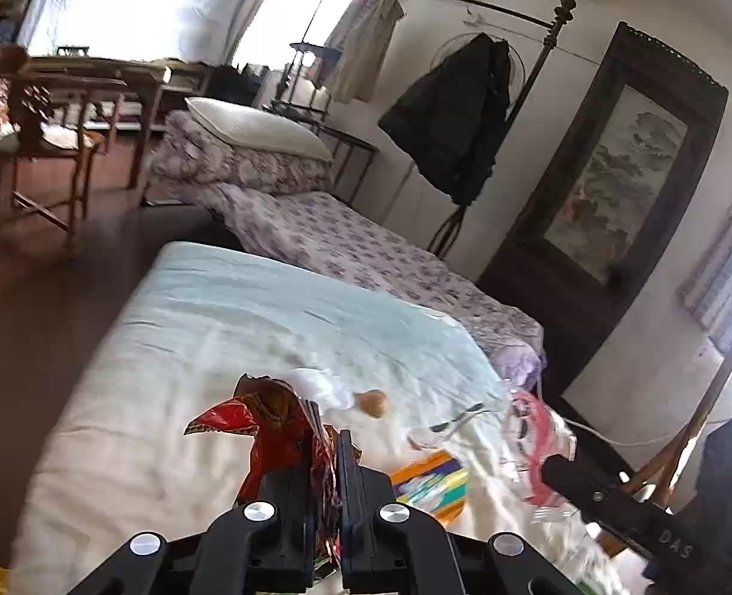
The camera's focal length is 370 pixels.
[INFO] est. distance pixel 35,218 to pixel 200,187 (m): 0.839
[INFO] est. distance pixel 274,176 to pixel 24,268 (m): 1.070
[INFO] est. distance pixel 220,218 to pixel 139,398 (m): 1.080
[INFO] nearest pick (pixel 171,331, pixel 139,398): pixel 139,398
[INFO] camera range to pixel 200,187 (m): 1.248
